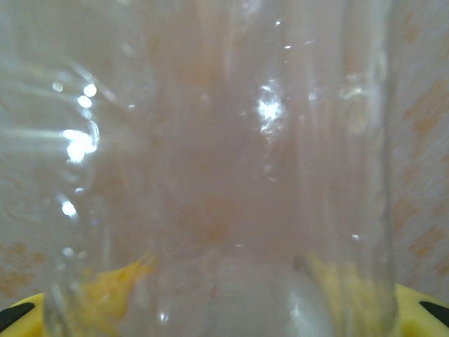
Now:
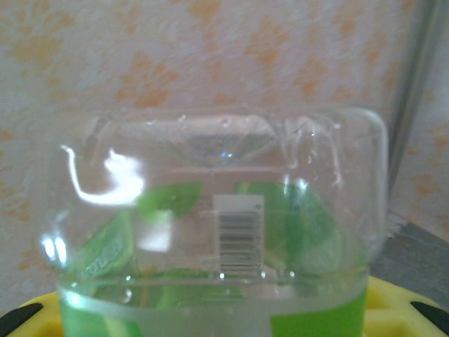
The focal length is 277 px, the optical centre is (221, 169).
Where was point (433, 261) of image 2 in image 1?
out of view
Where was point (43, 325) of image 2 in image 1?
on the gripper
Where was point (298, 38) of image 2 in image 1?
out of view
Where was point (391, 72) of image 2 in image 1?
out of view
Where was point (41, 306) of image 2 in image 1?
on the gripper
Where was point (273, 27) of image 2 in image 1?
[443, 93]
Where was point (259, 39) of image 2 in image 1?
[423, 104]
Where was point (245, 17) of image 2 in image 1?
[417, 77]
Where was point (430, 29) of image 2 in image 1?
out of view
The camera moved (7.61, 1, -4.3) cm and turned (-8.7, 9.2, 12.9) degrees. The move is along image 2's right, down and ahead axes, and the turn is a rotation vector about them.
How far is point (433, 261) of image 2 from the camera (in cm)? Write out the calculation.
In image 1: out of view, so can't triangulate
Depth by eye ≈ 55.2 cm
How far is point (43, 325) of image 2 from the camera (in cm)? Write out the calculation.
In image 1: it moves with the camera, so can't triangulate
Depth by eye ≈ 5.7 cm
